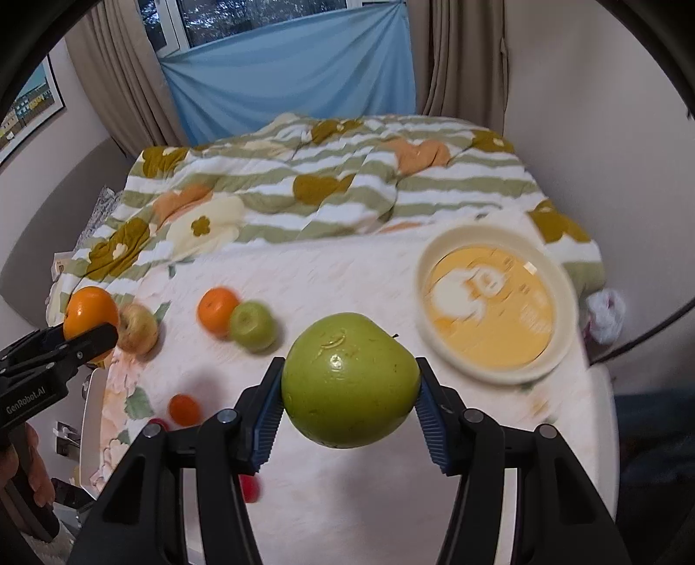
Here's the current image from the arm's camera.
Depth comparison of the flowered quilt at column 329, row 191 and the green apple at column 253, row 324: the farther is the flowered quilt.
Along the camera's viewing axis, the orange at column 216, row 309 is twenty-seven centimetres out.
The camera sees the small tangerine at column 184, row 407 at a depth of twenty-two centimetres.
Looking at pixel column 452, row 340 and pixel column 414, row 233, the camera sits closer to pixel column 452, row 340.
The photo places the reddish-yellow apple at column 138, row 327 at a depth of twenty-six centimetres.
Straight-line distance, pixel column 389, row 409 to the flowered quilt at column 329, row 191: sixty-eight centimetres.
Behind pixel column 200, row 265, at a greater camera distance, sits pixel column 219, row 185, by forty-three centimetres.
